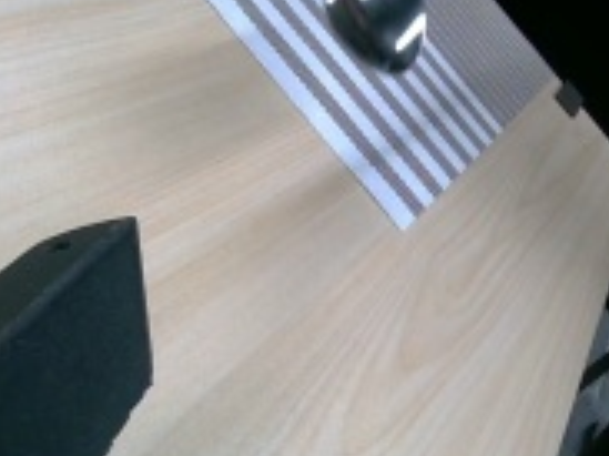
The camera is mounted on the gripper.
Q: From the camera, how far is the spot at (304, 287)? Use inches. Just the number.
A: 9.0
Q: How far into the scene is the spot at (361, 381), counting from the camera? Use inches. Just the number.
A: 8.7
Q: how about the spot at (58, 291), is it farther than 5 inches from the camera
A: no
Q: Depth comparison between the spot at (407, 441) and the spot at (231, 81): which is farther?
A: spot at (231, 81)
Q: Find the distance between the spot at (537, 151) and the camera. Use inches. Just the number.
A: 16.1
